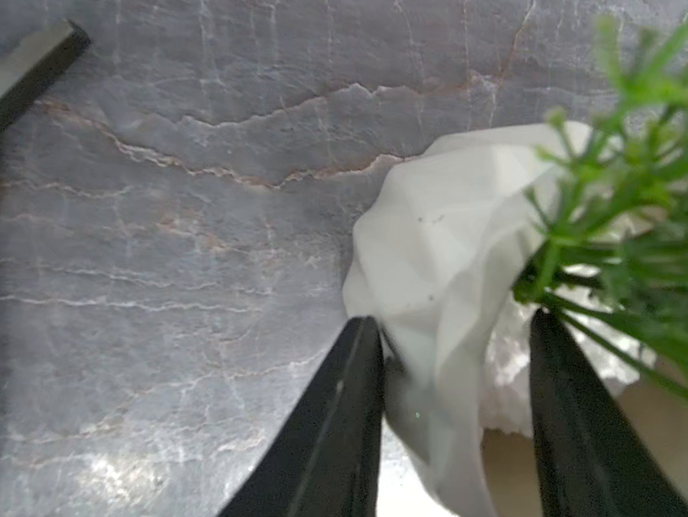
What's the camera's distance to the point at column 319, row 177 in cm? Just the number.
14.2

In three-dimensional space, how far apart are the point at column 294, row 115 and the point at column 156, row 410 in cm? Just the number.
8.7

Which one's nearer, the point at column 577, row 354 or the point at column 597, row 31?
point at column 577, row 354

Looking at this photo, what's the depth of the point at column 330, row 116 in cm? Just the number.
14.3

